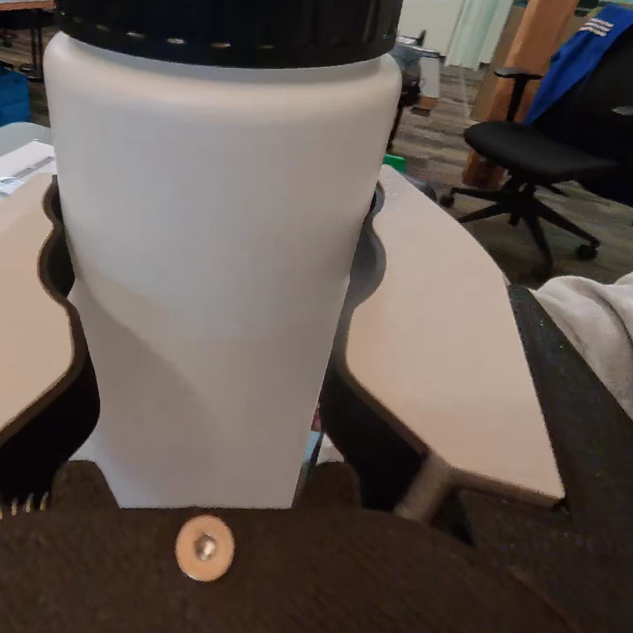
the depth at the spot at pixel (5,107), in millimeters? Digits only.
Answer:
2210
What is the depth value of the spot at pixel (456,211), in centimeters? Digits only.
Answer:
264.6
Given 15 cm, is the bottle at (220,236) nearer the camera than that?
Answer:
Yep
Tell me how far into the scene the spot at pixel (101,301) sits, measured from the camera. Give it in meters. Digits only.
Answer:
0.100
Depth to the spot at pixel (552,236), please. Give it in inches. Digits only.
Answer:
102.5
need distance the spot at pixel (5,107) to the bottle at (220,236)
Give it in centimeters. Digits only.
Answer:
290.5
